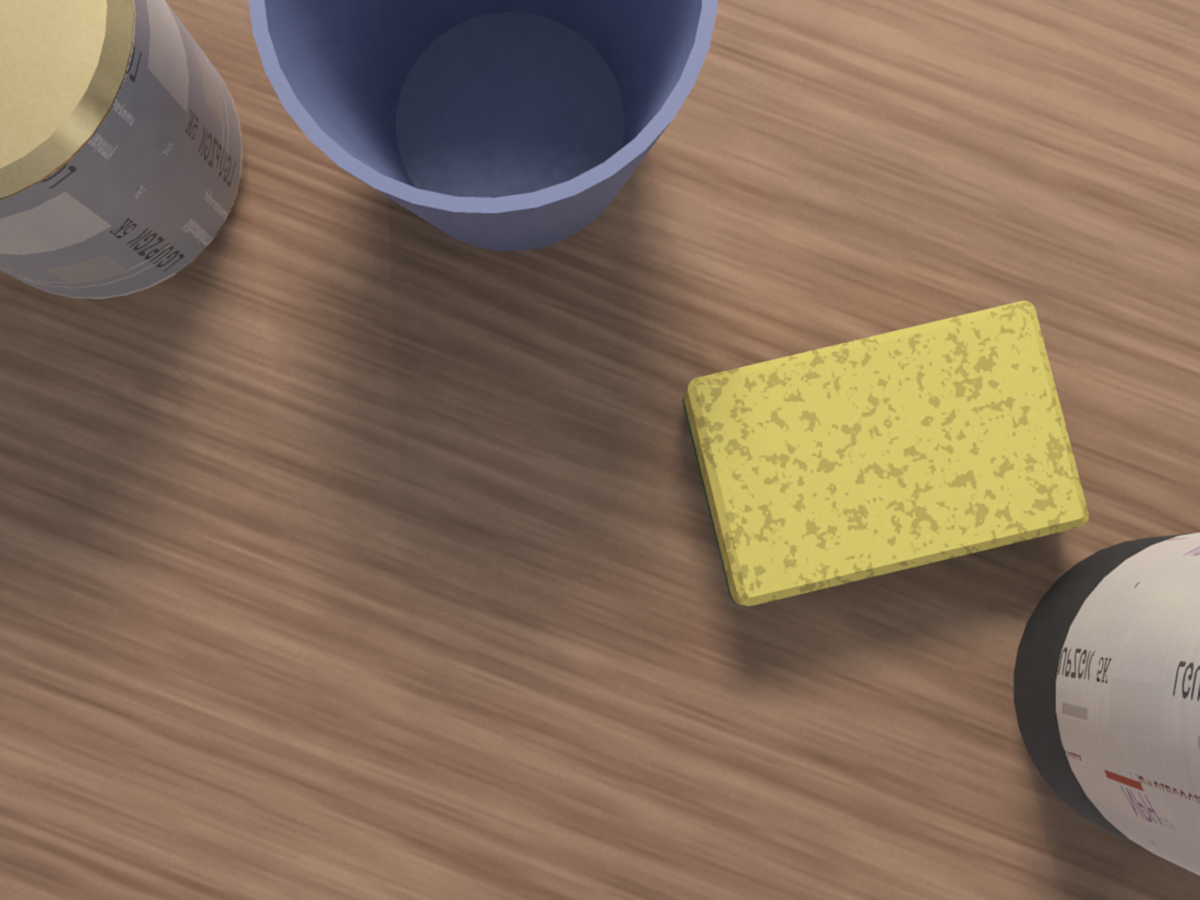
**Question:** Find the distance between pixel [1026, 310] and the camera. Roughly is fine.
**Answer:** 40 centimetres

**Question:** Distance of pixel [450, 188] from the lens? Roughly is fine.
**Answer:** 43 centimetres

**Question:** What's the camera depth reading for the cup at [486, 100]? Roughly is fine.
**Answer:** 43 centimetres

